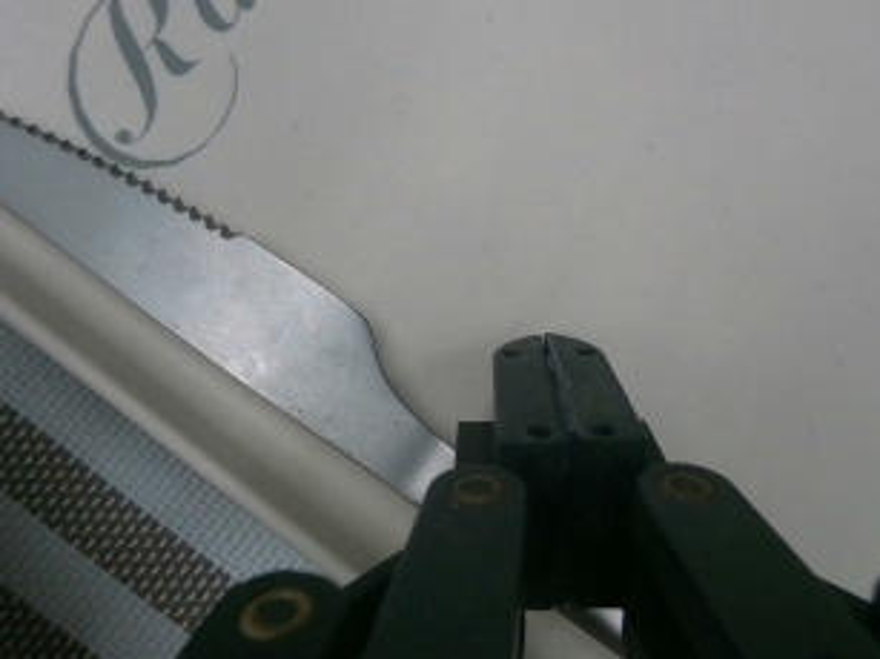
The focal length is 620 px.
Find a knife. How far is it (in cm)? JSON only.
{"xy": [262, 322], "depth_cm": 10.9}
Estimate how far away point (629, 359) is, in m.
0.117
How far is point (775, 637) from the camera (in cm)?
4.6
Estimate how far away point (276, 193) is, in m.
0.112
